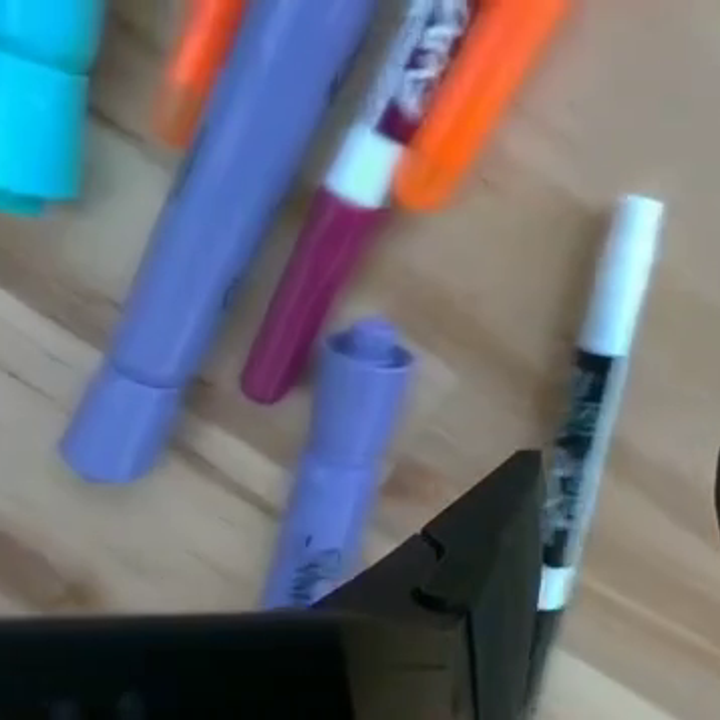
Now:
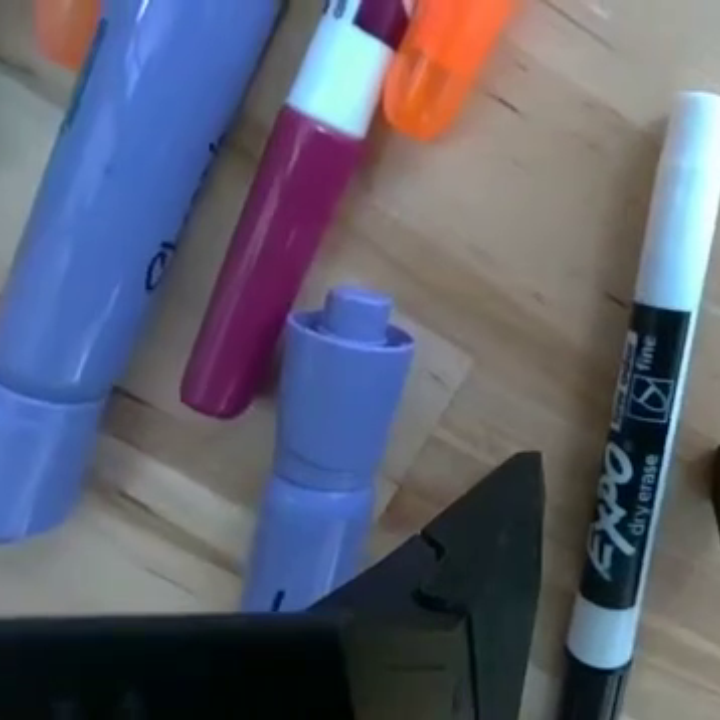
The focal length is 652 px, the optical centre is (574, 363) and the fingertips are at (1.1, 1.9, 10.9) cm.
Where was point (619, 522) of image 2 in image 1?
[560, 504]
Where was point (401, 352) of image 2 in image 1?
[405, 371]
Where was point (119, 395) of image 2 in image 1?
[196, 381]
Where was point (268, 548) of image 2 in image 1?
[302, 506]
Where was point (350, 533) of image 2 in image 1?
[360, 498]
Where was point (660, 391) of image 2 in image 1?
[593, 412]
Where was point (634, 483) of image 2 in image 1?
[573, 477]
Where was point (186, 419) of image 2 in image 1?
[240, 399]
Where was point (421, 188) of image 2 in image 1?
[421, 243]
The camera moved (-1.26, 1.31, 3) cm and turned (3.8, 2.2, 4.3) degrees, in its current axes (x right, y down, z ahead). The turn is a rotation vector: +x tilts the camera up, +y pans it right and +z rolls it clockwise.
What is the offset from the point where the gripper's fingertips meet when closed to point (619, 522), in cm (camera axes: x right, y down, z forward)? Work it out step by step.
Match in image 1: (560, 504)
Lens distortion: small
Without the rotation = (560, 504) rotated by (-3.8, -2.2, -4.3) degrees = (547, 552)
Shift in x = 547 - 619 = -72 px
Pixels from centre = 547 - 574 = -27 px
Depth = (focal length * move right - pixels from centre * move ahead) / shift = (652 * (-1.26) - (-27) * 3) / (-72) = (-821.52 - (-81)) / (-72) = -740.52 / (-72) = 10.3 cm
Right of the camera = (x - centre x) * depth / focal length = (619 - 574) * 10.3 / 652 = 0.7 cm
Down from the camera = (y - centre y) * depth / focal length = (522 - 363) * 10.3 / 652 = 2.5 cm
From the fingertips = (right, down, depth) - fingertips = (0.7, 2.5, 10.3) - (1.1, 1.9, 10.9) = (-0.4, 0.6, -0.6) cm
Between the fingers? yes
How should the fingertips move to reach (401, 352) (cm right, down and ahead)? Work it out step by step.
Match in image 1: (405, 371)
Lens distortion: small
Without the rotation = (405, 371) rotated by (-3.8, -2.2, -4.3) degrees = (380, 428)
Shift in y = 428 - 352 = 76 px
Pixels from centre = 428 - 363 = 65 px
Depth = (focal length * move down - pixels from centre * move ahead) / shift = (652 * 1.31 - 65 * 3) / 76 = (854.12 - 195) / 76 = 659.12 / 76 = 8.7 cm
Right of the camera = (x - centre x) * depth / focal length = (401 - 574) * 8.7 / 652 = -2.3 cm
Down from the camera = (y - centre y) * depth / focal length = (352 - 363) * 8.7 / 652 = -0.1 cm
From the fingertips = (right, down, depth) - fingertips = (-2.3, -0.1, 8.7) - (1.1, 1.9, 10.9) = (-3.4, -2.0, -2.2) cm
Between the fingers? no
